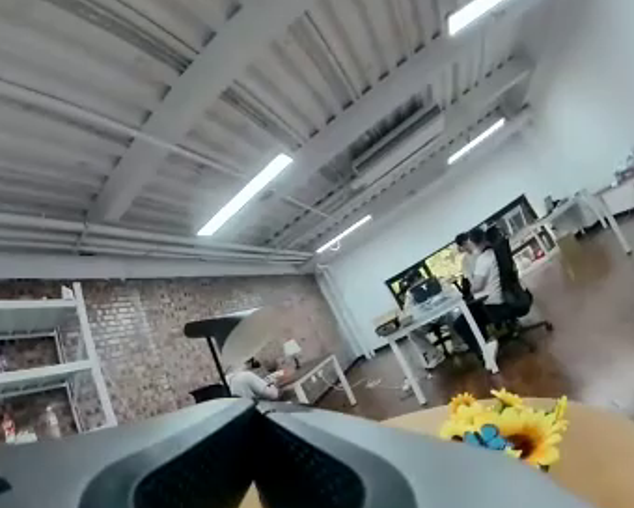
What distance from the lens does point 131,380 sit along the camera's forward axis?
201.8cm

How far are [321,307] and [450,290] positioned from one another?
3.64 m

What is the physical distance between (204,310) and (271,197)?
1.76m

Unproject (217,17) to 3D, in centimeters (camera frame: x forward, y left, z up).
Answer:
(147.1, 58.2, 158.3)

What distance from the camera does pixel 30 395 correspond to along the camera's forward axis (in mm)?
1264

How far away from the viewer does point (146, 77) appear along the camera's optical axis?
1543 millimetres

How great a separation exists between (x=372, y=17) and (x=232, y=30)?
1.29 meters

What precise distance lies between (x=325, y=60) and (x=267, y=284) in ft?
11.94

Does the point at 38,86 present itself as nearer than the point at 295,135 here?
Yes

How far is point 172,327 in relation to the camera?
2.74 metres

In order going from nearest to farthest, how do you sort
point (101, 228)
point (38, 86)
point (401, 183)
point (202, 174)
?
1. point (38, 86)
2. point (101, 228)
3. point (202, 174)
4. point (401, 183)

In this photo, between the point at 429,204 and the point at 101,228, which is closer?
the point at 101,228

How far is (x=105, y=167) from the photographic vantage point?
1.96m

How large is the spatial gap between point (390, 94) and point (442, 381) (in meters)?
3.04

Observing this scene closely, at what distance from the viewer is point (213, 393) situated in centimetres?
184.1

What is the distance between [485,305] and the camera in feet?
8.17

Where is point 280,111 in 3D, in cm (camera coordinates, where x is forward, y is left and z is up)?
(259.6, 31.6, 140.7)

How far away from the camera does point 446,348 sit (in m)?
3.65

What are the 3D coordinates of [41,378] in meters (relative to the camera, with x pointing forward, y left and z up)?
(1.072, 1.564, -0.747)

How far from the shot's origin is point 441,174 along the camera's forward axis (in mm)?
5095

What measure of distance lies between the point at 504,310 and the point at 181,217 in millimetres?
3639

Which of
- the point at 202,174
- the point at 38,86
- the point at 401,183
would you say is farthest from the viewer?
the point at 401,183

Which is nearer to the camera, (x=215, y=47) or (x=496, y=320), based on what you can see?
(x=215, y=47)
